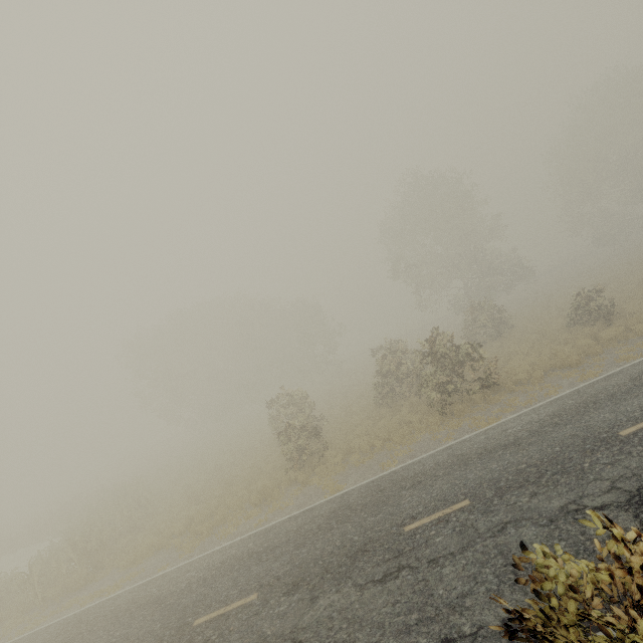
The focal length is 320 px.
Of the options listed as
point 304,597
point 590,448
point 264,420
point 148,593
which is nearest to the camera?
point 304,597

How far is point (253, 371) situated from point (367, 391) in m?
24.8

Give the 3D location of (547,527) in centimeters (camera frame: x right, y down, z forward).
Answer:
(445, 408, 635)

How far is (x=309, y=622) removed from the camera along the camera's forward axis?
665 centimetres

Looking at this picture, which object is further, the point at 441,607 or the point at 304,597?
the point at 304,597

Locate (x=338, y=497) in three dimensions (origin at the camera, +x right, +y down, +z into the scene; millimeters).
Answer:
(587, 6247, 11391)

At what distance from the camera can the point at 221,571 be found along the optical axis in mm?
9992

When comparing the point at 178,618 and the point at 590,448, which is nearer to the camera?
the point at 590,448

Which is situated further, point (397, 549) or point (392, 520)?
point (392, 520)

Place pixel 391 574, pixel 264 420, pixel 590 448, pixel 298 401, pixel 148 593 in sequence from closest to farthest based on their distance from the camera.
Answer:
pixel 391 574 → pixel 590 448 → pixel 148 593 → pixel 298 401 → pixel 264 420

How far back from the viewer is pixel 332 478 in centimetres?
1360

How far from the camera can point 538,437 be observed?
941cm

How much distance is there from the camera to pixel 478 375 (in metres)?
17.0

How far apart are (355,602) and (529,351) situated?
609 inches

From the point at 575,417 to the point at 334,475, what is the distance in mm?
9001

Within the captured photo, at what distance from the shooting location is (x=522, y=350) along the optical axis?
1784cm

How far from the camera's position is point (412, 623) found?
225 inches

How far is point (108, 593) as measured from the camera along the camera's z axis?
40.0ft
